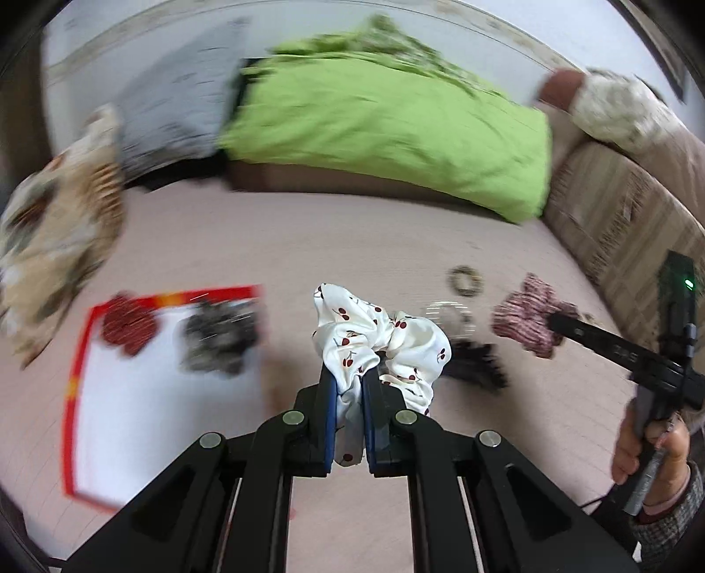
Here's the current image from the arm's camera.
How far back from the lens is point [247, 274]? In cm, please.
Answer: Close to 37 cm.
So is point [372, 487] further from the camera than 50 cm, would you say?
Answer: no
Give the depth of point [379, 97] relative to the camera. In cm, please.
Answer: I'd estimate 40 cm.
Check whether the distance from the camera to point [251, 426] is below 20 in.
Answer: yes
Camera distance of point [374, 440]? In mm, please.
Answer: 71 mm.
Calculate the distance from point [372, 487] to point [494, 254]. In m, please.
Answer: They're about 0.45 m apart.
